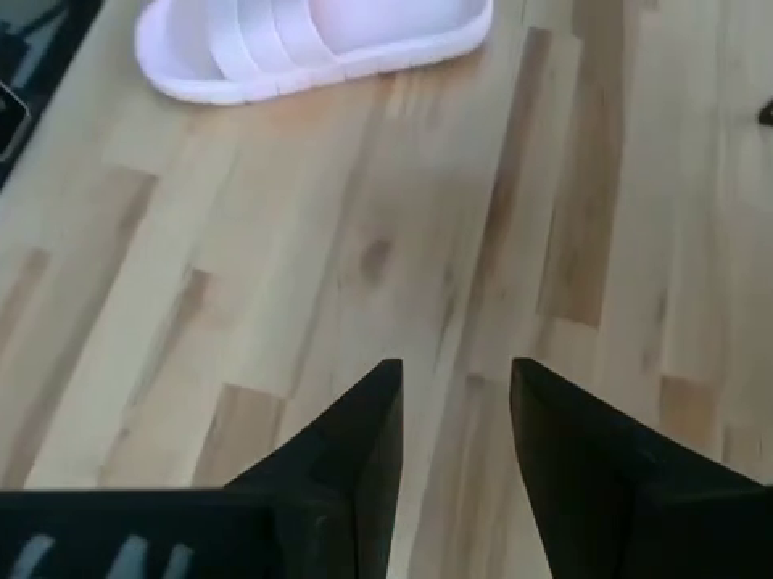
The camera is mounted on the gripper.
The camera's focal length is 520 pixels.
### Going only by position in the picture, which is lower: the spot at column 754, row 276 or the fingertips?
The fingertips are lower in the picture.

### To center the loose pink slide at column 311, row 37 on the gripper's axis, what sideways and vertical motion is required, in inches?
In the end effector's frame, pointing the fingers straight at the loose pink slide at column 311, row 37 calls for a shift of 3.1 in left and 3.6 in up.

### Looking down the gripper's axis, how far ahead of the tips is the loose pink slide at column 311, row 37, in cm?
27.3 cm in the pointing direction.

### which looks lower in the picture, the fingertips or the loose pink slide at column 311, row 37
The fingertips are lower in the picture.

